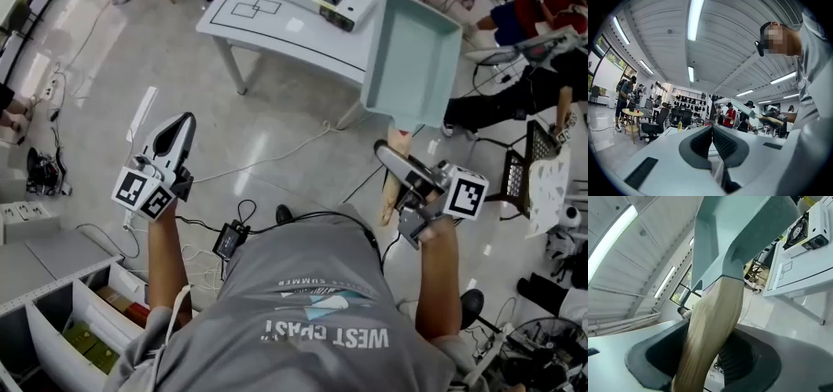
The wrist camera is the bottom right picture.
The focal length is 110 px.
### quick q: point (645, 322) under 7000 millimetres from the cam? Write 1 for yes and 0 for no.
1

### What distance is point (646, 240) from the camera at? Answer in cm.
193.1 centimetres

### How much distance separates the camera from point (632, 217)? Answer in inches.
37.9 inches

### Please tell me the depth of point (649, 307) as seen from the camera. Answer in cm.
407.3 centimetres

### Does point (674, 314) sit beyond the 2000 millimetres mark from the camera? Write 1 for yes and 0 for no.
1

